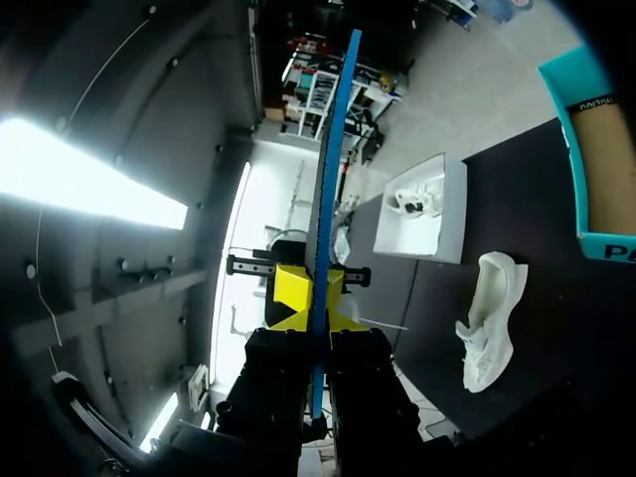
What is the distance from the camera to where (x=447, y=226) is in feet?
1.501

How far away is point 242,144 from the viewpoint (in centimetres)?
471.2

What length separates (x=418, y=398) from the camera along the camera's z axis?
1.138 metres

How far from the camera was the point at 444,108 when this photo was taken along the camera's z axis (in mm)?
1622

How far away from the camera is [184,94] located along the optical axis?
7.585ft

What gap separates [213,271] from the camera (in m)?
4.552

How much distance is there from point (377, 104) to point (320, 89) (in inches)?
44.27

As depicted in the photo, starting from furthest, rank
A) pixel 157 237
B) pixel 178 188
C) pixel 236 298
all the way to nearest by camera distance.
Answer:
pixel 236 298 > pixel 178 188 > pixel 157 237

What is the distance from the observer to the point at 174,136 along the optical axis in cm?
257.9

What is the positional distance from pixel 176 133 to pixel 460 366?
4059mm

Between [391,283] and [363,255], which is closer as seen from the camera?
[391,283]

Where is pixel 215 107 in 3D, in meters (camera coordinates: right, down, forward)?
(-2.238, -2.700, 3.488)

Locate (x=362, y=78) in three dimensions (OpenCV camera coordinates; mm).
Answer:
(661, -2462, 2599)

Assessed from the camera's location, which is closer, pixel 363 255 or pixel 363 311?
pixel 363 311

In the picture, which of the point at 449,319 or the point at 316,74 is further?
the point at 316,74

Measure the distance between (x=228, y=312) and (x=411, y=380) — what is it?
4.909 m

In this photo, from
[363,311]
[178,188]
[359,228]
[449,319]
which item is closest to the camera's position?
[449,319]

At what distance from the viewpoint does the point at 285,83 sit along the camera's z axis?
12.428 feet

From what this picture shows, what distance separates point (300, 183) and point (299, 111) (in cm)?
168.3

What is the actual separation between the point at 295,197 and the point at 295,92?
2279 mm

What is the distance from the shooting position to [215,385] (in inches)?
163.24

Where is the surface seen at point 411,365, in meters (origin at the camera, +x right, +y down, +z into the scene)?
(0.289, 0.412, 0.525)

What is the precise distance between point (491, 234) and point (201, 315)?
18.524 ft
